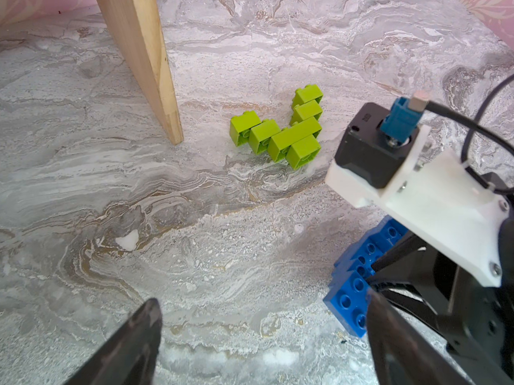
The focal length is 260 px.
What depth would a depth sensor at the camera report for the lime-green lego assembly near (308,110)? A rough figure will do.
About 33 centimeters
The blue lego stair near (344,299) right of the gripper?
Yep
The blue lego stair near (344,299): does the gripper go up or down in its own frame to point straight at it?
Down
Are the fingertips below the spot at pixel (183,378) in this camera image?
Nope
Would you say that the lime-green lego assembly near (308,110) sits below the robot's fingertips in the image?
Nope
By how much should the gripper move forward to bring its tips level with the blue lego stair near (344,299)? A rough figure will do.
About 7 centimeters
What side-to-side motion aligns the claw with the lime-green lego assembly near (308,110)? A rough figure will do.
5 centimeters to the right
